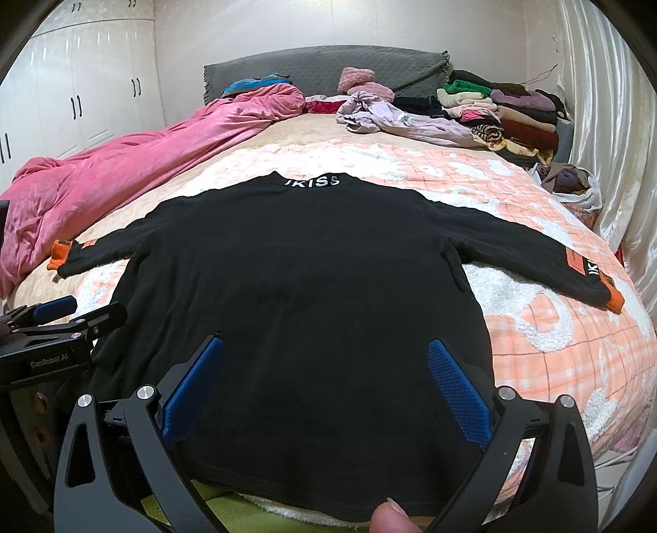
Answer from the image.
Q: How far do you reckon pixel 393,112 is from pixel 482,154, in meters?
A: roughly 0.47 meters
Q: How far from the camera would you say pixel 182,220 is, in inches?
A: roughly 13 inches
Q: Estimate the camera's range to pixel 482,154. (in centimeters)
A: roughly 71 centimeters
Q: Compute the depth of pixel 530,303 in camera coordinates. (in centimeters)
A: roughly 21 centimeters
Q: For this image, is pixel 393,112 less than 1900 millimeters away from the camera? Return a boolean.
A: true
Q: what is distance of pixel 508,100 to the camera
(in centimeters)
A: roughly 111 centimeters
